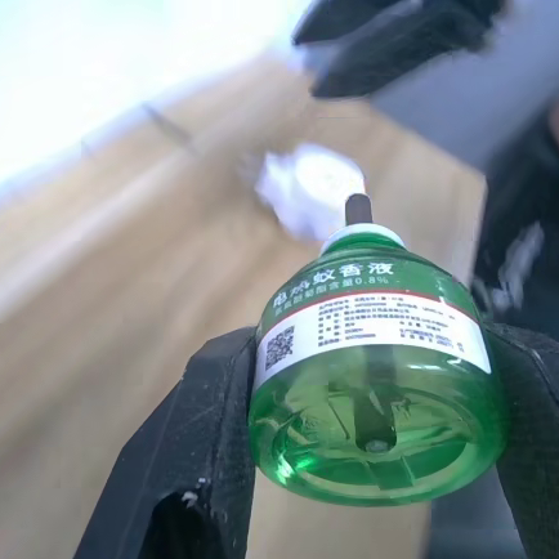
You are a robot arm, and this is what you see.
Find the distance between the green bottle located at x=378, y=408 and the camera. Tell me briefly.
The camera sees the green bottle located at x=378, y=408 at a depth of 7 centimetres.

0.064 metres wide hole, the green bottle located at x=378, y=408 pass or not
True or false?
True.

